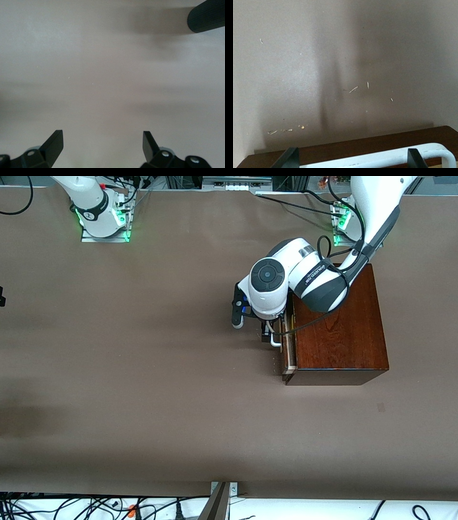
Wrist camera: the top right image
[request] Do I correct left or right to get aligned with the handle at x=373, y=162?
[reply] right
